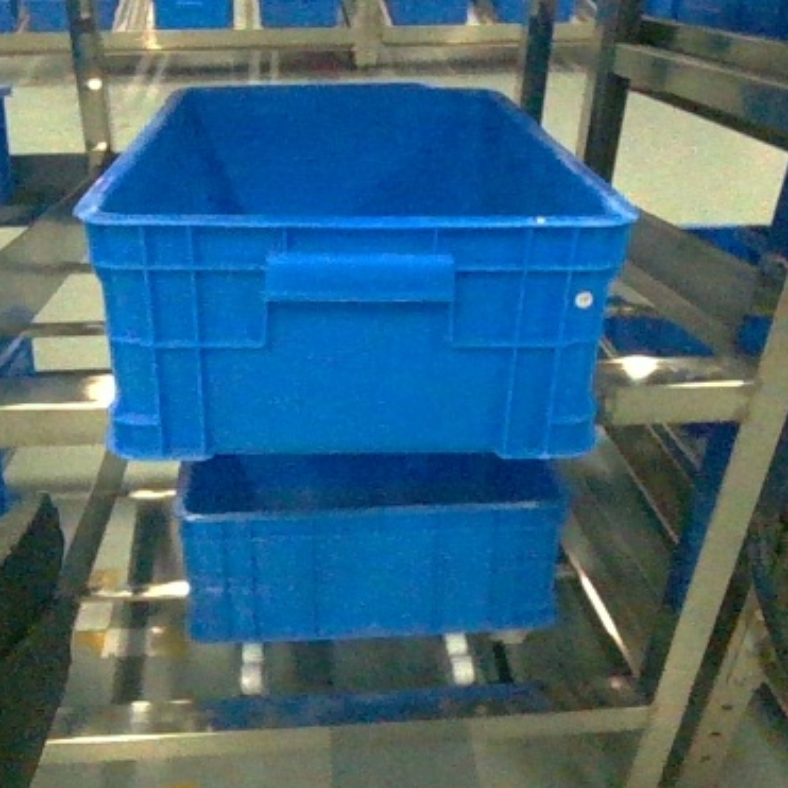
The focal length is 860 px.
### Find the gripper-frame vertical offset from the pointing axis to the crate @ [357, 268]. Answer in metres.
down: 0.149 m

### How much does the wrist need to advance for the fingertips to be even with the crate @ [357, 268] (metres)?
about 0.341 m

